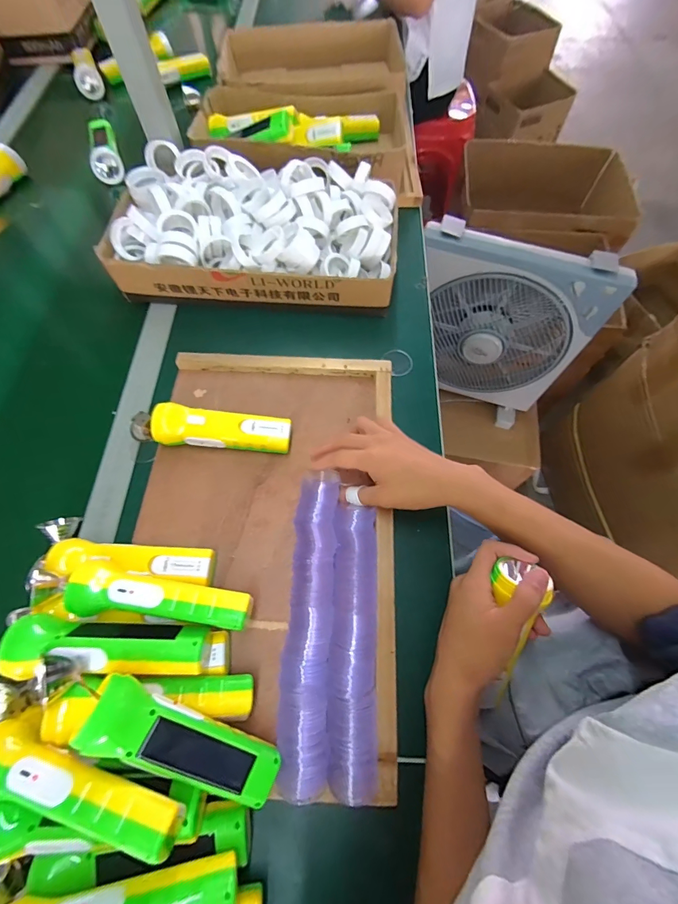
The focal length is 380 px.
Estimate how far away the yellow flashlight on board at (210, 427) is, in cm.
47.6
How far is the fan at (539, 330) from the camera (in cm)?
82.6
